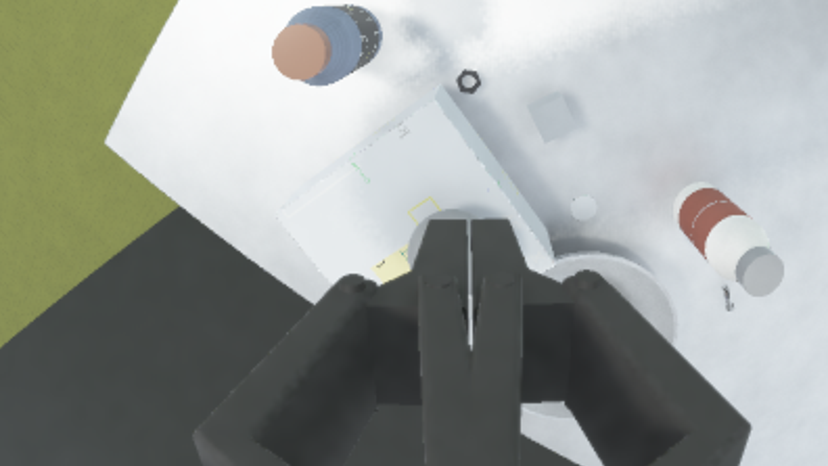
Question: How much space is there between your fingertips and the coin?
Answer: ~0.333 m

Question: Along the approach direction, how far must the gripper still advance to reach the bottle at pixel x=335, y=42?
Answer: ~0.198 m

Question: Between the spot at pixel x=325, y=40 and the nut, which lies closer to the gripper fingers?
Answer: The spot at pixel x=325, y=40

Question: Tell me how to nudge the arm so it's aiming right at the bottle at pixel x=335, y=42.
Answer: Left: 0.073 m, up: 0.034 m

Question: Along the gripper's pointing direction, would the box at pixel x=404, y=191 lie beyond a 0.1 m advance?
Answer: Yes

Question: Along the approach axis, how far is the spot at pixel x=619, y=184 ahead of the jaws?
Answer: ~0.304 m

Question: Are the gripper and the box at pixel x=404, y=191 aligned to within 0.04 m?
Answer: No

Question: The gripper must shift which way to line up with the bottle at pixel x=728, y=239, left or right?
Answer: Right

